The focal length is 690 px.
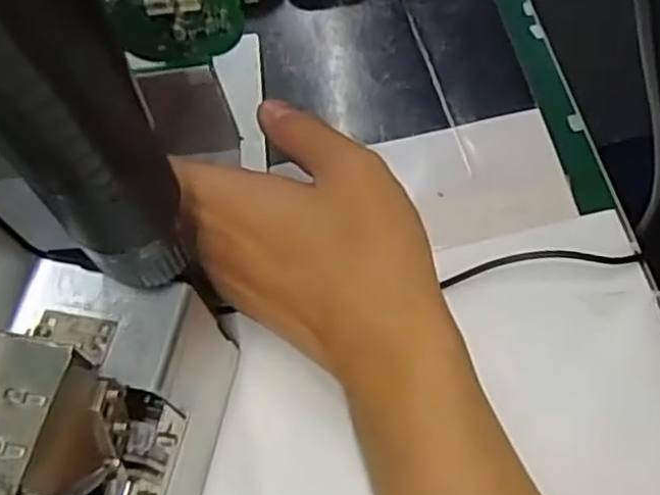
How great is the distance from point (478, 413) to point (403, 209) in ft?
0.26

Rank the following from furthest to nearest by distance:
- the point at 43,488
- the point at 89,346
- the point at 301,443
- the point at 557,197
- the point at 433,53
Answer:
1. the point at 433,53
2. the point at 557,197
3. the point at 301,443
4. the point at 89,346
5. the point at 43,488

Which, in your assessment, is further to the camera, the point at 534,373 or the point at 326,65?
the point at 326,65

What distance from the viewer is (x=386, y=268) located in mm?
252

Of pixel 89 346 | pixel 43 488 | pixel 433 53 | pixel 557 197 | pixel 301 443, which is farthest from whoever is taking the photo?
pixel 433 53

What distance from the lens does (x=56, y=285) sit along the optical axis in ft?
0.80

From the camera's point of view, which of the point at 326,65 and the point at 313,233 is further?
the point at 326,65

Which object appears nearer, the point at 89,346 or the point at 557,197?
the point at 89,346

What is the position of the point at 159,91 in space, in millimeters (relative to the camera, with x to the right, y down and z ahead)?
(-75, -69, 316)

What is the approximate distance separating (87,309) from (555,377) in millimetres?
187

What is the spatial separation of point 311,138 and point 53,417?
13.8 centimetres

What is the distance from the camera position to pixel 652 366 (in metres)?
0.28

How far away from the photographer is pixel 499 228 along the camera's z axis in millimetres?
323

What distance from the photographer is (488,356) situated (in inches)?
11.52

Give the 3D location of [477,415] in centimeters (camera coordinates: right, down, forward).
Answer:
(5.1, 5.7, 23.2)

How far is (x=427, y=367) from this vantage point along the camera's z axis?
0.24 m

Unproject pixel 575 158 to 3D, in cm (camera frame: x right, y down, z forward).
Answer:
(12.3, -4.4, 33.7)

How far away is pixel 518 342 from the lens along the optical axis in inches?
11.62

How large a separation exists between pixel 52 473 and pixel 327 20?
0.936 feet

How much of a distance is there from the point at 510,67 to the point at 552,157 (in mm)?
60

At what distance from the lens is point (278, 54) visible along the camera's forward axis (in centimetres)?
39.2

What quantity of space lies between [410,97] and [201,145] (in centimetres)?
11.0

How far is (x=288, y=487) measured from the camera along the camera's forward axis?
280 millimetres
